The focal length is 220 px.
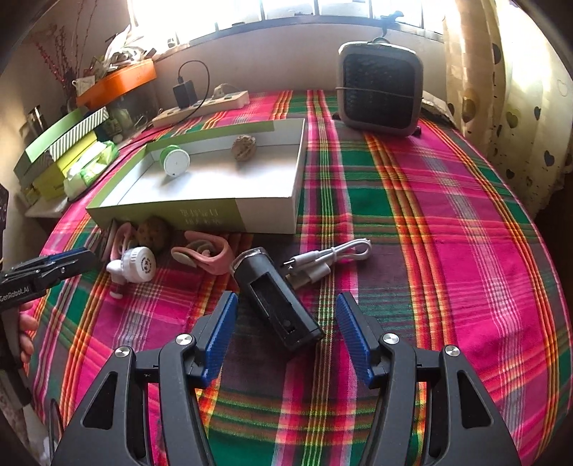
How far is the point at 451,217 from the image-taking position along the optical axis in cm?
15.7

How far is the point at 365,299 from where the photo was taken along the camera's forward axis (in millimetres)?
126

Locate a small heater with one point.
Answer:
(380, 90)

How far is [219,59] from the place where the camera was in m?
0.443

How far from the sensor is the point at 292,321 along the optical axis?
103 mm

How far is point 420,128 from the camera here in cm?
25.8

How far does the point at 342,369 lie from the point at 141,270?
0.149m

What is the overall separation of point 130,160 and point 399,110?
36.6 centimetres

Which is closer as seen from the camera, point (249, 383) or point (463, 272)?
point (249, 383)

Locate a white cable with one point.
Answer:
(333, 258)

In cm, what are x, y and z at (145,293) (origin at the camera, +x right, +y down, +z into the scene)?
(-10.9, 4.1, 14.4)

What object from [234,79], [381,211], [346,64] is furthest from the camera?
[234,79]

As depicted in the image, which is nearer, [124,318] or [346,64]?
[124,318]

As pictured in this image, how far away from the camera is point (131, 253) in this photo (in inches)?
5.38

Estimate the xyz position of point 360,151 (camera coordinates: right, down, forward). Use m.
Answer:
(0.090, -0.105, 0.234)

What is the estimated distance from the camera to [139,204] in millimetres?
156

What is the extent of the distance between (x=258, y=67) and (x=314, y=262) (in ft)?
1.909

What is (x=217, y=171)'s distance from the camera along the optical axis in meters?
0.234

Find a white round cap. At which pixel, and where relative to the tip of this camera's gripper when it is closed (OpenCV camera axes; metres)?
[138, 264], offset (-0.108, -0.019, 0.006)

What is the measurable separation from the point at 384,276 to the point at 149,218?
0.189 meters

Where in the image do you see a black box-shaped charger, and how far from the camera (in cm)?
(186, 94), 40.1 cm
